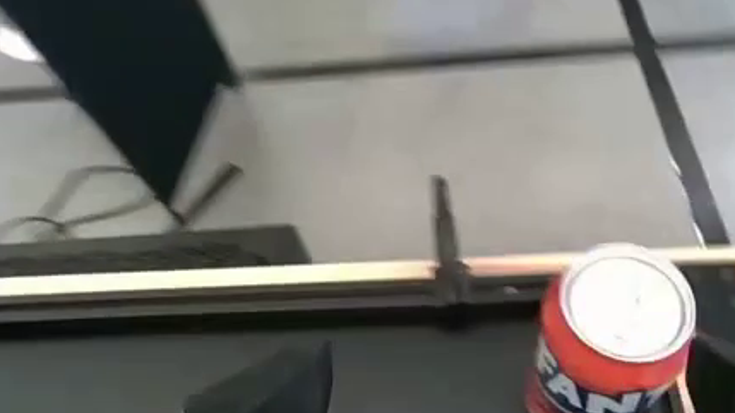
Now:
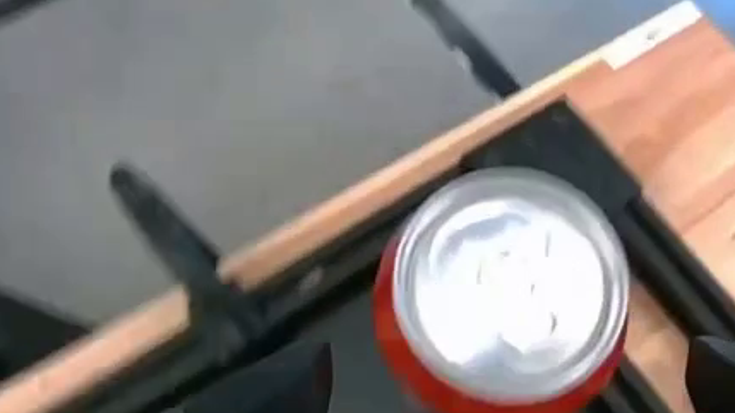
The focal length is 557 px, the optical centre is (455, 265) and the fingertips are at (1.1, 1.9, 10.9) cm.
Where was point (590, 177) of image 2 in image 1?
[728, 320]
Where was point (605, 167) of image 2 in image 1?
out of view
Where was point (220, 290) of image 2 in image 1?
[453, 269]
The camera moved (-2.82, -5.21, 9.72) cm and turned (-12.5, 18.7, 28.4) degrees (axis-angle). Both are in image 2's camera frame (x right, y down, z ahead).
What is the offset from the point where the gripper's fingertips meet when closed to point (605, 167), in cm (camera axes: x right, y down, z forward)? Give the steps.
Same point in image 1: out of view, so can't triangulate
Depth ≈ 24.9 cm
Right of the camera = (x - centre x) × depth / focal length = (605 - 455) × 24.9 / 557 = 6.7 cm
Down from the camera = (y - centre y) × depth / focal length = (167 - 265) × 24.9 / 557 = -4.4 cm
Offset = (right, down, depth) - fingertips = (6.7, -4.4, 24.9) - (1.1, 1.9, 10.9) = (5.6, -6.3, 14.0) cm
Between the fingers? no
